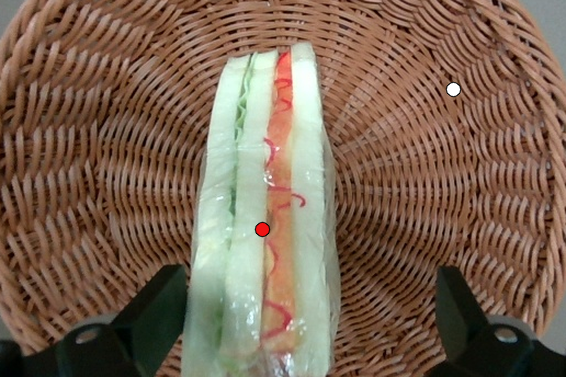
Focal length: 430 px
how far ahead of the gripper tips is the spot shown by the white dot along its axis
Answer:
The spot shown by the white dot: 8.8cm.
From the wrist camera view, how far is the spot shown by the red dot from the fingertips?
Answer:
The fingertips are 2.8cm from the spot shown by the red dot.
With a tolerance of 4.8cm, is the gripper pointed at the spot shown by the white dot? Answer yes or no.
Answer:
no
